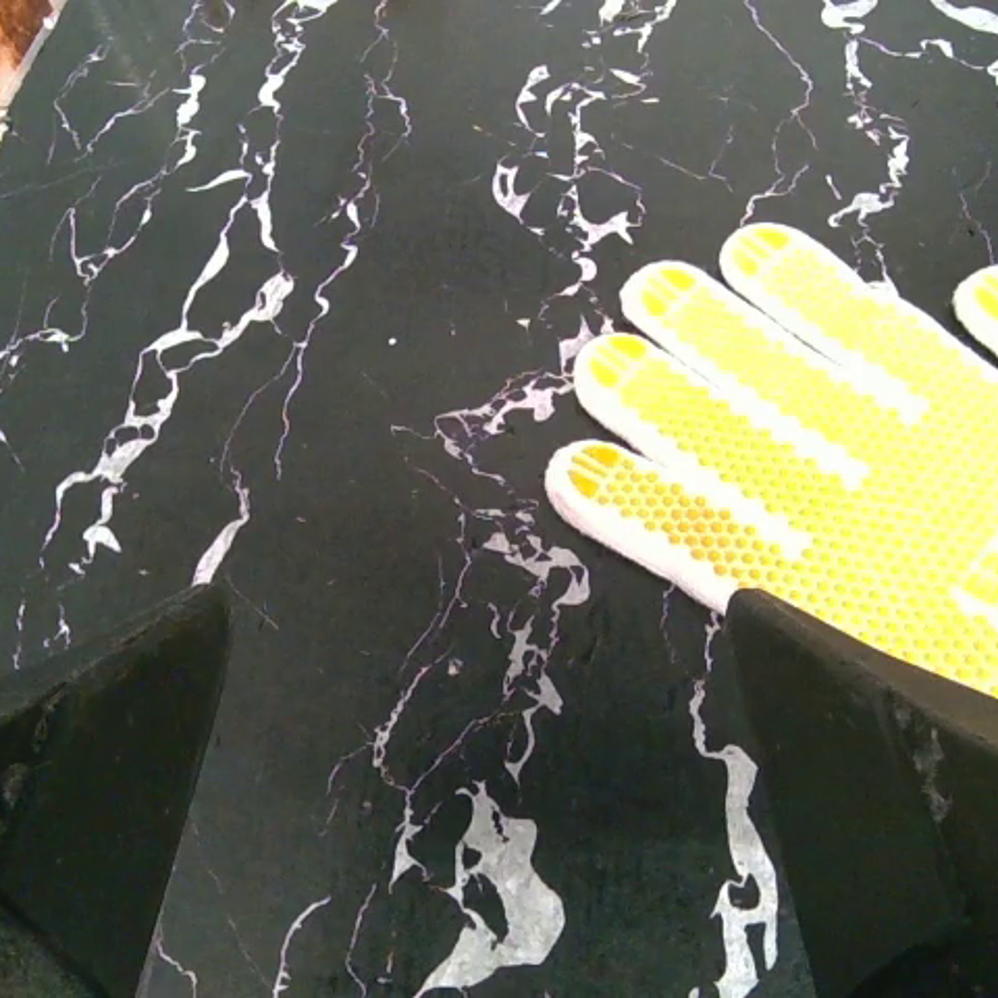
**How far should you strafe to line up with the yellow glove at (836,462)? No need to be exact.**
right by 9 centimetres

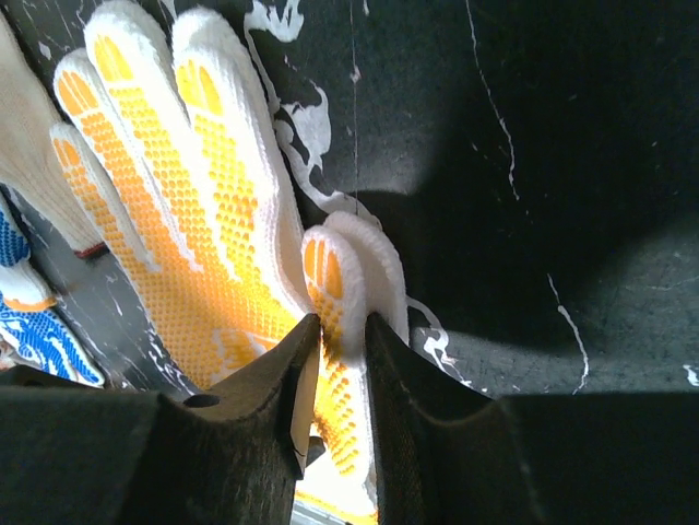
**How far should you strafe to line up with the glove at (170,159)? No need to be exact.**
left by 6 centimetres

